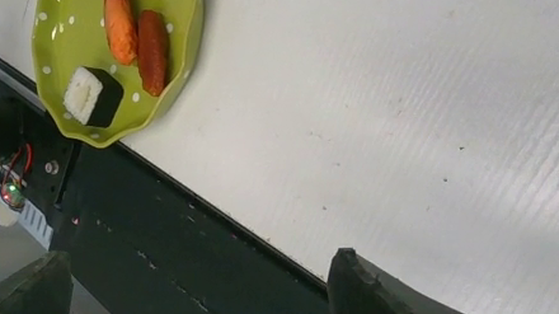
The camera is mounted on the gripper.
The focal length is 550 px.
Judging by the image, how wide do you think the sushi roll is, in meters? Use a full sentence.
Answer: Measured across, the sushi roll comes to 0.04 m.
